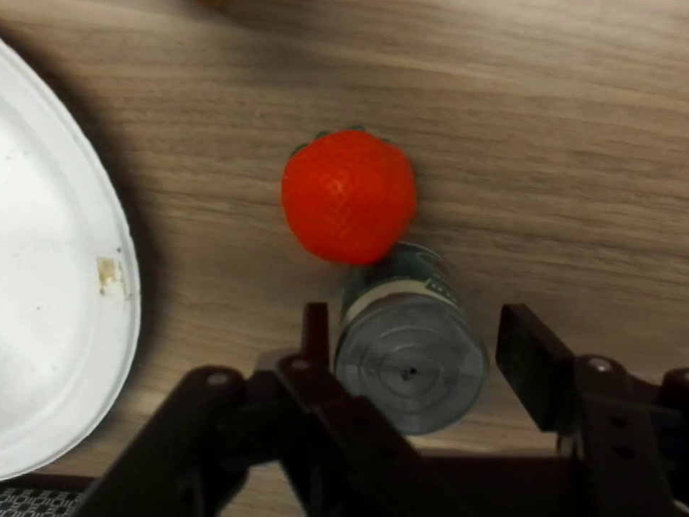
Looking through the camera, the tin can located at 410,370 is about 15.6 cm away.
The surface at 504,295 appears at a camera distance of 21.5 cm.
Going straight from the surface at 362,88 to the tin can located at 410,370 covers 10.2 cm.
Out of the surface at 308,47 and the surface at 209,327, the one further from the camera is the surface at 209,327.
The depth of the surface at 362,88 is 19.2 cm.
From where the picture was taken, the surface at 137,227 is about 21.1 cm away.
